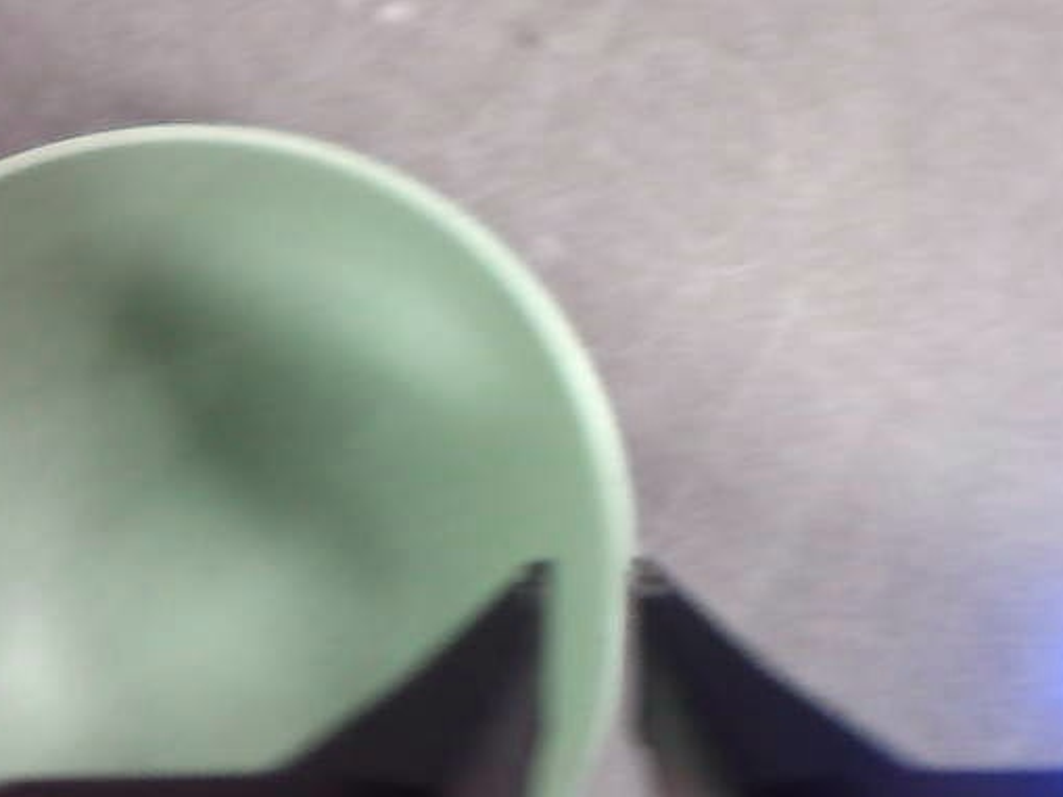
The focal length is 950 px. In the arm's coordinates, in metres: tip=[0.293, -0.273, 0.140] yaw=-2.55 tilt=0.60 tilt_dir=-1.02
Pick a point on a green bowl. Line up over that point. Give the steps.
Green bowl: pixel (253, 414)
Spot straight below the gripper: (586, 604)
Gap right in the image ≈ -0.081 m
Gap up in the image ≈ 0.047 m
Image right, in the arm's axes = (cos(yaw), sin(yaw)) = (cos(-2.55), sin(-2.55)) = (-0.830, -0.558)
Image up, in the arm's axes = (-sin(yaw), cos(yaw)) = (0.558, -0.830)
Move = gap right × image right + gap up × image up = -0.081 × (-0.830, -0.558) + 0.047 × (0.558, -0.830) = (0.093, 0.006) m
Target = tip + move = (0.293, -0.273) + (0.093, 0.006) = (0.386, -0.267) m
Length of the move = √(0.093² + 0.006²) = 0.093 m
Lined up already (within 0.02 m)? 0.093 ≥ 0.02, so no
